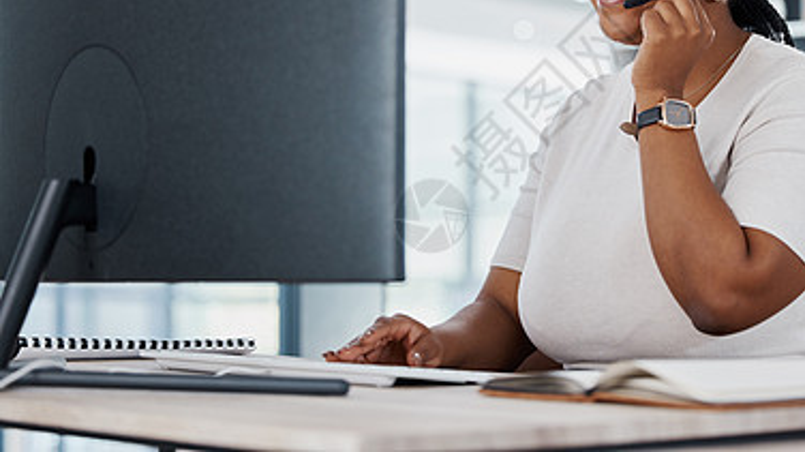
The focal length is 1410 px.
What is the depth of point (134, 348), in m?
1.576
